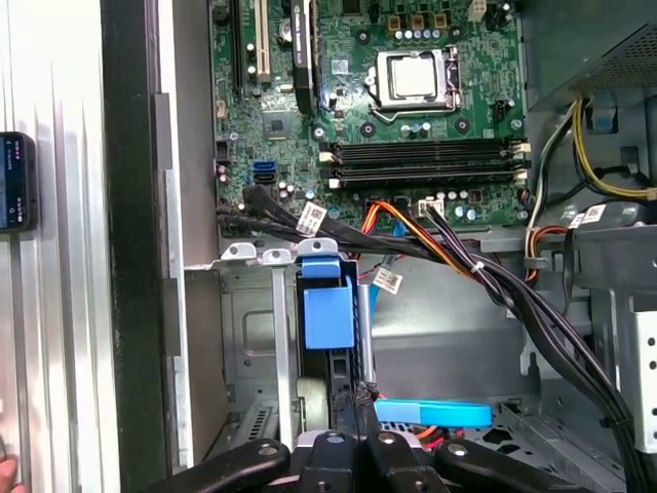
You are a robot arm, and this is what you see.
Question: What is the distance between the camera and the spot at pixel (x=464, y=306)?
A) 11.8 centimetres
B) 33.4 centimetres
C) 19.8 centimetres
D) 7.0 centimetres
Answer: B

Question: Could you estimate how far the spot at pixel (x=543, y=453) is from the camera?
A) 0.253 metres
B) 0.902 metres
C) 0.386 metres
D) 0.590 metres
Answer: A

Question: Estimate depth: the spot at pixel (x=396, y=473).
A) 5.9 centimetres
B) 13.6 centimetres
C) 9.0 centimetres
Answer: C

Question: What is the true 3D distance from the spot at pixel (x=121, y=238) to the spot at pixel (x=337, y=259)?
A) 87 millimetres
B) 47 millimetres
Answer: A

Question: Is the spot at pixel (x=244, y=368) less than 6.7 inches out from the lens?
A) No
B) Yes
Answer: A

